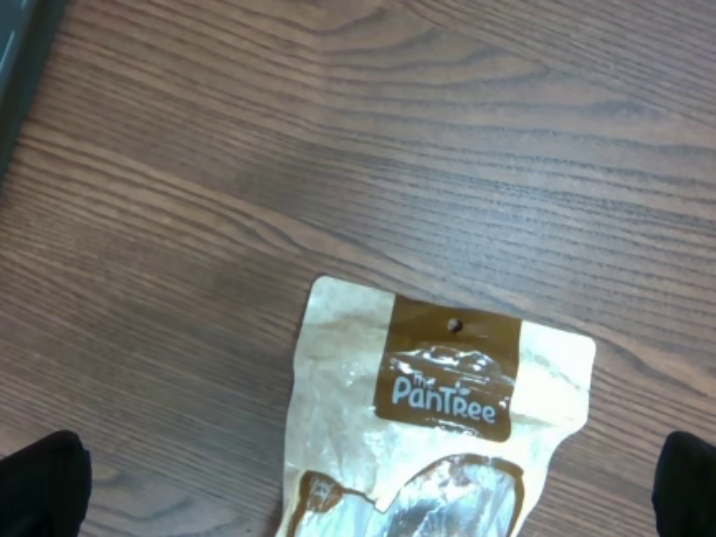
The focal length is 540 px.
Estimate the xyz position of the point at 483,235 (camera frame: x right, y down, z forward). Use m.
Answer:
(0.067, -0.018, 0.287)

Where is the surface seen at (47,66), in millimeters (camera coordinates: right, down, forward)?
(-166, -108, 287)

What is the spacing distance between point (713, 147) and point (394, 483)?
0.25 metres

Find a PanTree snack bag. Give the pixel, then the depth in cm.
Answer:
(437, 422), 26.2 cm

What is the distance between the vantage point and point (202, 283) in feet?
0.95

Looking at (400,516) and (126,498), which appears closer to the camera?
(400,516)

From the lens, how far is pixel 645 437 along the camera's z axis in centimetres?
28.9

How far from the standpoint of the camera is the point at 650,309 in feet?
0.94

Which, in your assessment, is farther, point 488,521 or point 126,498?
point 126,498

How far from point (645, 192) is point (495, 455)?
161 mm

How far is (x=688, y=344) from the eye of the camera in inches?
11.33

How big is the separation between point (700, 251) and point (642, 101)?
87 mm

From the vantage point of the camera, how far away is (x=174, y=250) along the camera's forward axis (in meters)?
0.29

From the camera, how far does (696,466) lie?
81 millimetres

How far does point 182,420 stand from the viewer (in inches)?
11.45

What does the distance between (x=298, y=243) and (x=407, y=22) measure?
0.13 m

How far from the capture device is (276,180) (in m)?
0.29
